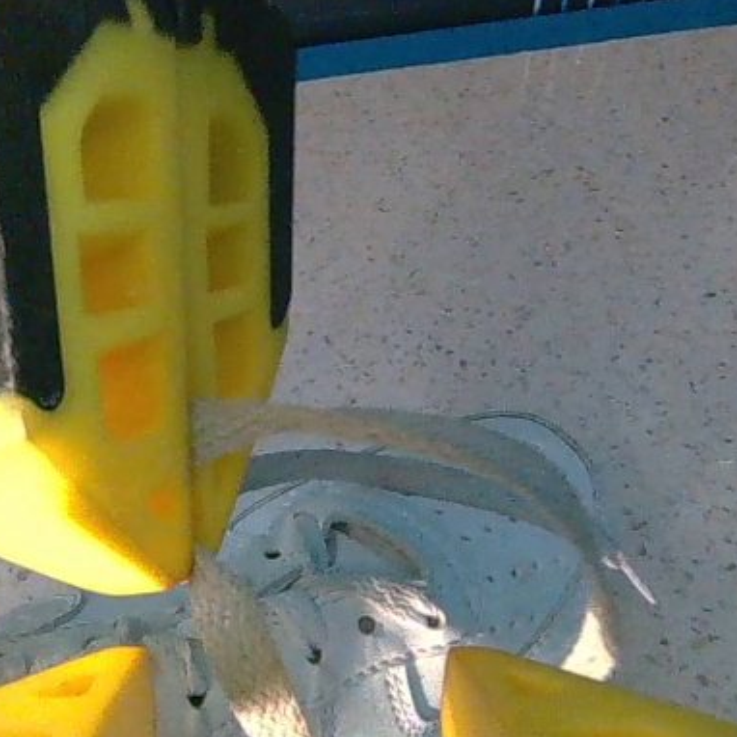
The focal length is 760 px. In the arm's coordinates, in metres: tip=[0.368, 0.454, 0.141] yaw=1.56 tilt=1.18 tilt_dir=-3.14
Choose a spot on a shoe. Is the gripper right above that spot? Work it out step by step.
Shoe: at (392, 570)
Going straight down, the gripper lands at: (297, 685)
Offset right in the picture: about 0.019 m
Offset up in the picture: about 0.047 m
Picture right, in the arm's axes = (cos(yaw), sin(yaw)) = (cos(1.56), sin(1.56)) = (0.011, 1.000)
Picture up, in the arm's axes = (-sin(yaw), cos(yaw)) = (-1.000, 0.011)
Move = offset right * picture right + offset up * picture up = 0.019 * (0.011, 1.000) + 0.047 * (-1.000, 0.011) = (-0.047, 0.020) m
Target = tip + move = (0.368, 0.454) + (-0.047, 0.020) = (0.321, 0.474) m
Distance to move = sqrt((-0.047)^2 + 0.020^2) = 0.051 m
Lined up (within 0.02 m)? 0.051 >= 0.02, so no
